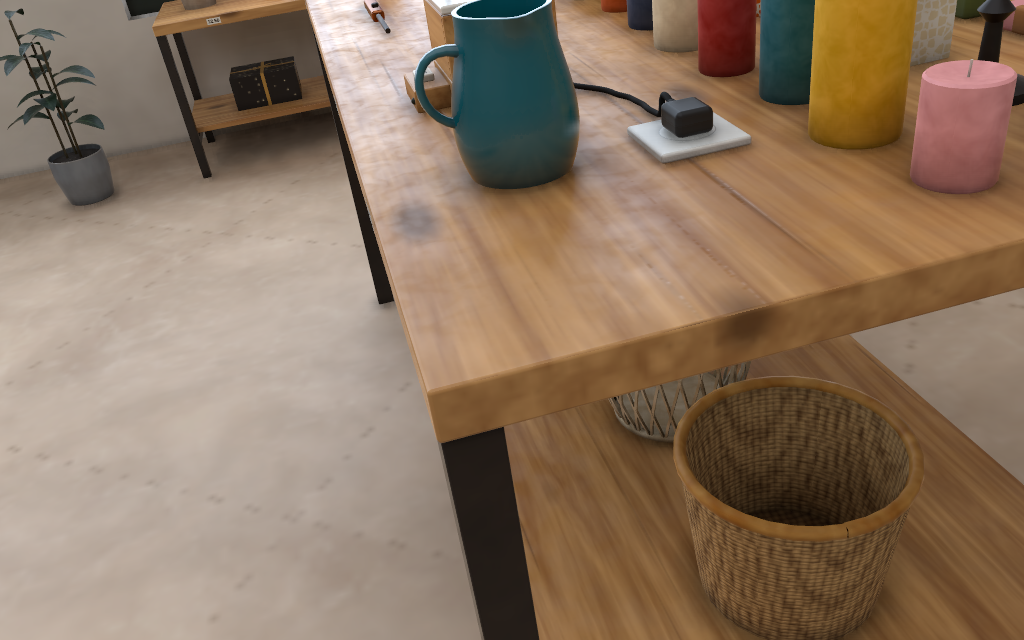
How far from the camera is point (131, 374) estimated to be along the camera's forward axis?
209.3cm

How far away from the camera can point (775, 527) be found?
87.3 cm

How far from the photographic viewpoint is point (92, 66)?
3370 millimetres

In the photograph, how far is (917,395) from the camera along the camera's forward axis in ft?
4.362

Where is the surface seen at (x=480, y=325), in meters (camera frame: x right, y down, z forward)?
(-0.020, 0.004, 0.558)

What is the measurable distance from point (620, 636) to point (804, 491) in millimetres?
311

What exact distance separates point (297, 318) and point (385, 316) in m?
0.237

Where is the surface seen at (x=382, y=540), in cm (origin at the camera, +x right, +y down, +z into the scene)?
(-22.7, 38.6, 151.8)

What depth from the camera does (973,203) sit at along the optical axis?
613 millimetres

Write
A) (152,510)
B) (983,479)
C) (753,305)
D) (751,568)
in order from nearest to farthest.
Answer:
(753,305) < (751,568) < (983,479) < (152,510)

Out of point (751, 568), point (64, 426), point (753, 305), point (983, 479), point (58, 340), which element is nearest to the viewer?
point (753, 305)

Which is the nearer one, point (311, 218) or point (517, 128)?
point (517, 128)

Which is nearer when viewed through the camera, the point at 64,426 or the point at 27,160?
the point at 64,426

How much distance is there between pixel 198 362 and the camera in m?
2.100

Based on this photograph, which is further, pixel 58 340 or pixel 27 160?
pixel 27 160

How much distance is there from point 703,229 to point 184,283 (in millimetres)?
2135

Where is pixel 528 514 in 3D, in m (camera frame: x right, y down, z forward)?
(0.023, 0.274, 1.220)

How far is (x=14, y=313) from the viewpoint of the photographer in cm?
245.0

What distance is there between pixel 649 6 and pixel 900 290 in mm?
662

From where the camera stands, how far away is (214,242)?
2.691 m

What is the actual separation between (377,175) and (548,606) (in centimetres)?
58.9

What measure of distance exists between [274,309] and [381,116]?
4.672 ft

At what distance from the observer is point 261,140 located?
3.483 m
